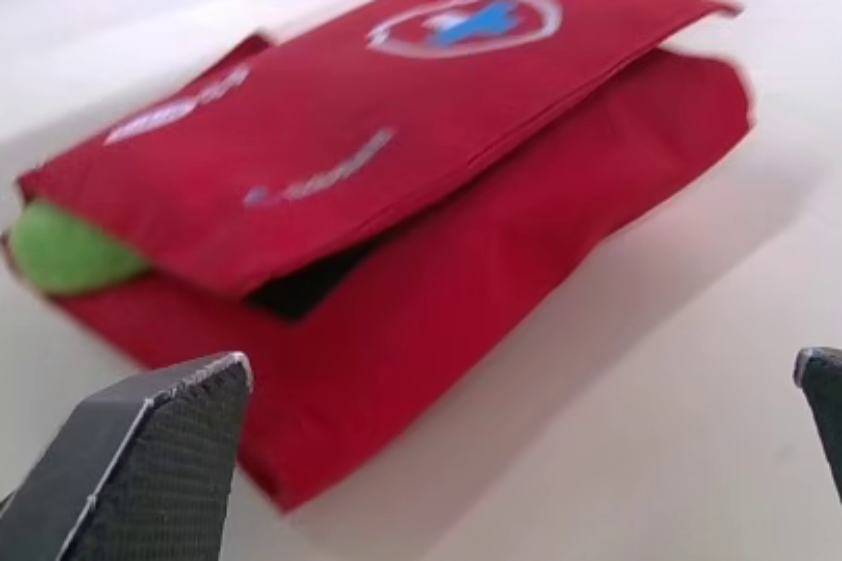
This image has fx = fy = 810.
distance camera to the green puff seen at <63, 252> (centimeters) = 22.1
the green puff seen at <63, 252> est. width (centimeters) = 2.3
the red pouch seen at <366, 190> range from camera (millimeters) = 193
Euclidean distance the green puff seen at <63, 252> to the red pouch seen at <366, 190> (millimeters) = 90
